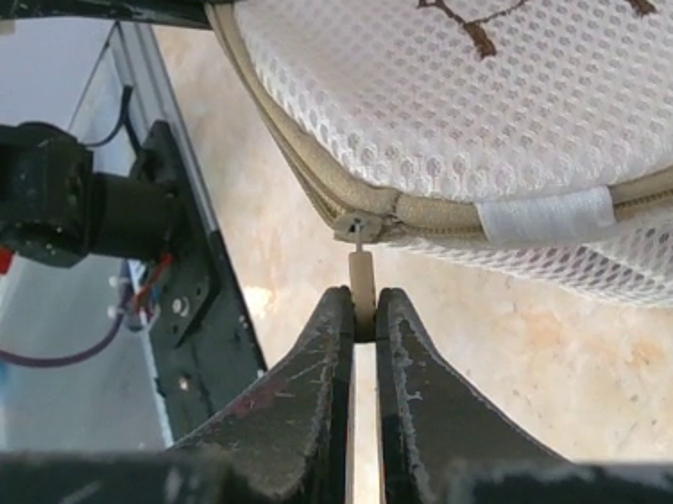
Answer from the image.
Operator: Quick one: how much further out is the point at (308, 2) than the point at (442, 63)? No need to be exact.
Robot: 1 in.
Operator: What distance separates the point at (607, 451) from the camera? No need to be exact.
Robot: 11 in.
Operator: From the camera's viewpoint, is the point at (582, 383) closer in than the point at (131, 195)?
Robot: Yes.
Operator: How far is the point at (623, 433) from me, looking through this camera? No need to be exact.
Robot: 11 in.
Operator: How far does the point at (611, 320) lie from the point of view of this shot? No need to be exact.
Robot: 11 in.
